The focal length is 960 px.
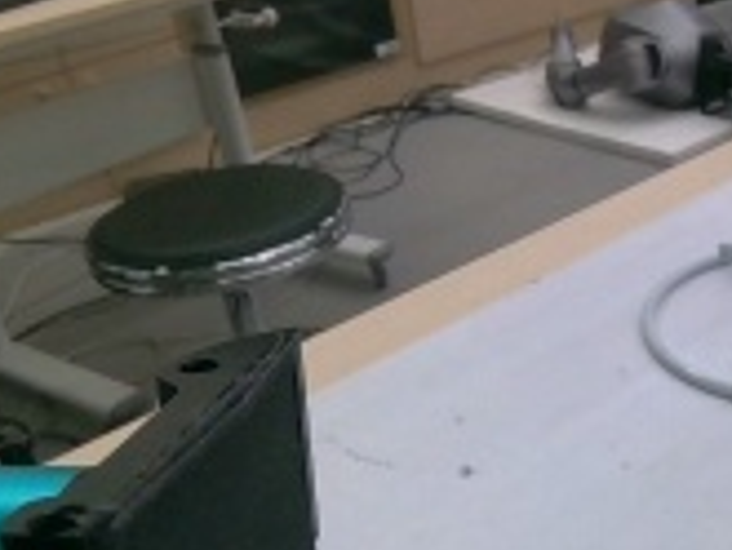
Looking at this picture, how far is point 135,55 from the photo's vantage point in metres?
2.497

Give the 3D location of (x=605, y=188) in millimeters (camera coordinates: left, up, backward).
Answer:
(-557, 205, -2208)

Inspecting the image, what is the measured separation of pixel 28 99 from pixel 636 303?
7.278ft

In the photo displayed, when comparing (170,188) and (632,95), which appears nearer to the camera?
(170,188)

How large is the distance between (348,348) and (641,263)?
0.497 feet

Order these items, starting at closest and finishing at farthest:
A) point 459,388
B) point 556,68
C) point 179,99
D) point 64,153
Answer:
1. point 459,388
2. point 64,153
3. point 179,99
4. point 556,68

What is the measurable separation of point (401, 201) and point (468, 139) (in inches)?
16.65

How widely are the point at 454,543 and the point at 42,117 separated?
1665 millimetres

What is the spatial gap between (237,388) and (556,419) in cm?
29.4

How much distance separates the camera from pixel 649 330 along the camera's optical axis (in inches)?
15.88

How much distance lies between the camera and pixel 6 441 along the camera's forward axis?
167.4cm

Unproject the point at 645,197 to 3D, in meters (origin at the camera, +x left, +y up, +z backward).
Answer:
(-0.175, 0.050, -0.591)

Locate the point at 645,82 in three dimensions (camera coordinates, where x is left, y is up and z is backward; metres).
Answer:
(-0.709, 0.497, -2.399)

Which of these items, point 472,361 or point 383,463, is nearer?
point 383,463

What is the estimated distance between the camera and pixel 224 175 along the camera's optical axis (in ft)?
4.490

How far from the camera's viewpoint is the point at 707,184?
593 mm

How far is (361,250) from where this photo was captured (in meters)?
1.952

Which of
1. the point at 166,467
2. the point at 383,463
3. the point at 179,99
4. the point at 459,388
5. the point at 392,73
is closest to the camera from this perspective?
the point at 166,467

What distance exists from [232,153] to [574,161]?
2.766 feet

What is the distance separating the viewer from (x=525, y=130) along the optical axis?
266.2 centimetres

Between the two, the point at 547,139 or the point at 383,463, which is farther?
the point at 547,139

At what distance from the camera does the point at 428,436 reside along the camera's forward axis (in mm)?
374

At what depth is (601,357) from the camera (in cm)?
39.8
